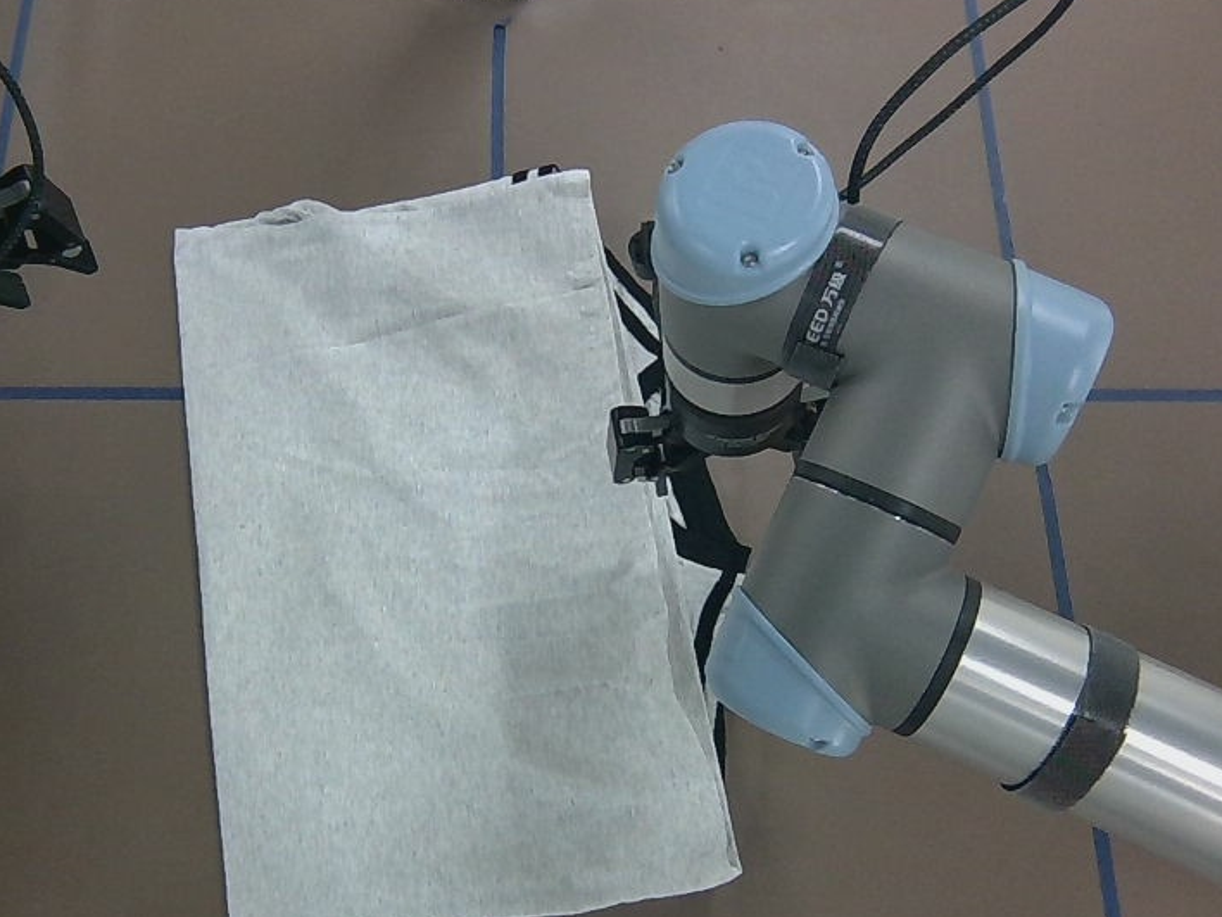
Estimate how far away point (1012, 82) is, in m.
1.007
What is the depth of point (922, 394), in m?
0.490
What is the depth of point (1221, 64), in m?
1.020
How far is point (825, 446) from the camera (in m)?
0.512
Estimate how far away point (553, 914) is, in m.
0.761
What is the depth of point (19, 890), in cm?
76.7
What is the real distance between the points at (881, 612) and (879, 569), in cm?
1.8
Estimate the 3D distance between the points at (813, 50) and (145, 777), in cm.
78.5
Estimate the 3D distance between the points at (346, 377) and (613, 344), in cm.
20.0
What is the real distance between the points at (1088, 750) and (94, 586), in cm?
64.0
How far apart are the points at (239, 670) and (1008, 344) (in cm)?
53.3
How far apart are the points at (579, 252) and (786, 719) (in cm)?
51.7
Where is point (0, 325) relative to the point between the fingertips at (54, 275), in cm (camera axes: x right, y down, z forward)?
-10.9, 0.0, 17.4
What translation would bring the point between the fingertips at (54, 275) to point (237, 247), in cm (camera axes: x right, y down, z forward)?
6.8, -6.2, 18.6
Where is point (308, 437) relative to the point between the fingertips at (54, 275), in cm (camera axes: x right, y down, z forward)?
13.0, 8.8, 14.1
